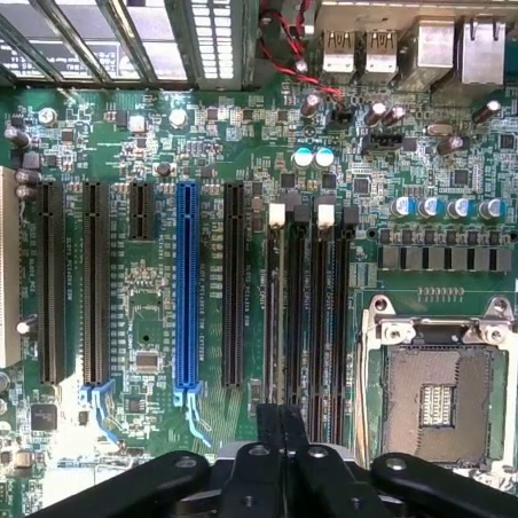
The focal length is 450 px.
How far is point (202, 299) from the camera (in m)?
0.21
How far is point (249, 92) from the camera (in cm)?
20.3
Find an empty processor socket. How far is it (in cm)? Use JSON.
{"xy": [439, 395], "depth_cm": 20.8}
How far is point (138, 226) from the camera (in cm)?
19.8
